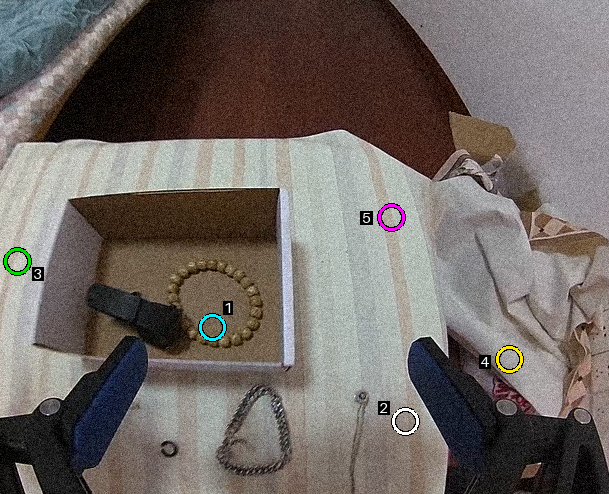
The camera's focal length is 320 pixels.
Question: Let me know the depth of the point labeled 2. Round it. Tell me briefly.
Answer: Depth: 22 cm.

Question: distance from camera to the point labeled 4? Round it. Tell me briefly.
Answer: I'd estimate 49 cm.

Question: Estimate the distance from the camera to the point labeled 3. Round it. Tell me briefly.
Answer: Close to 24 cm.

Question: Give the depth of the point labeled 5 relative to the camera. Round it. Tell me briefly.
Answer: I'd say 30 cm.

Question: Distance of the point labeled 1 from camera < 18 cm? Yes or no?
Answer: no

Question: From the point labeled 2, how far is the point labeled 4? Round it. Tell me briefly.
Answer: Roughly 43 cm.

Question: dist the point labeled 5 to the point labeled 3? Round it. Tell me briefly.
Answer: Roughly 40 cm.

